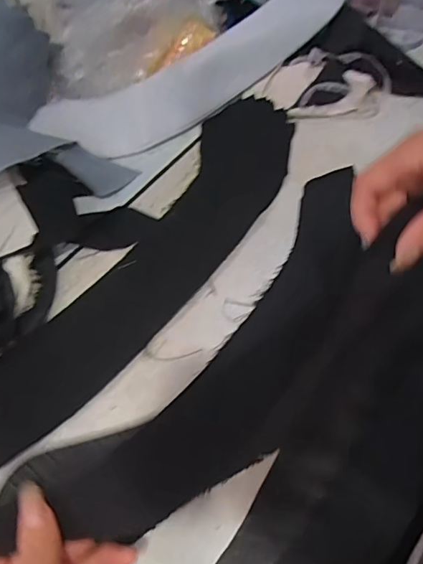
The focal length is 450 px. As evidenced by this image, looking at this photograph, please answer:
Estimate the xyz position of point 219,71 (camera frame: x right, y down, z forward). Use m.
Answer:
(0.009, -0.224, 0.502)

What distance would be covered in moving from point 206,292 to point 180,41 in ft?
0.893

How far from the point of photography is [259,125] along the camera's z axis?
493mm

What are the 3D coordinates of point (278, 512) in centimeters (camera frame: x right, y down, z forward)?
(4.7, 16.1, 30.0)

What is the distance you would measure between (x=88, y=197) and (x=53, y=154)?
0.170 ft

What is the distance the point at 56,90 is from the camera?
49.8 cm

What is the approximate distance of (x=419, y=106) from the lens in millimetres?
496

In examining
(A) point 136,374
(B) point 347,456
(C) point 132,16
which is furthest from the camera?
(C) point 132,16

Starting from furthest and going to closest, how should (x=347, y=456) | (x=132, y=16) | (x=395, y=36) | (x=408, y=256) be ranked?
(x=395, y=36) > (x=132, y=16) > (x=347, y=456) > (x=408, y=256)

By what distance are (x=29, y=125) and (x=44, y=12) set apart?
13.1 cm

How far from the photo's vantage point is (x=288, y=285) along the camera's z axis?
0.395 m

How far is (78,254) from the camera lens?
0.426m

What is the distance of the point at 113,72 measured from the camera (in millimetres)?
494

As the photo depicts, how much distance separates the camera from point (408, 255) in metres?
0.284

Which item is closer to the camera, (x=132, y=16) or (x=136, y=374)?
(x=136, y=374)

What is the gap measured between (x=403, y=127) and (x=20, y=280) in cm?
42.0

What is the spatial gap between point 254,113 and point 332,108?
8.3cm

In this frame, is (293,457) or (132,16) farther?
(132,16)

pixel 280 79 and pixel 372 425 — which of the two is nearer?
pixel 372 425

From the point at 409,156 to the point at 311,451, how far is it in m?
0.210

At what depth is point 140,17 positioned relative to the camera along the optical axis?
1.574 ft

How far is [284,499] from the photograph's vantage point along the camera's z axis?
0.304 meters

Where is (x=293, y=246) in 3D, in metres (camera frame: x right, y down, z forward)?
(0.076, -0.032, 0.417)
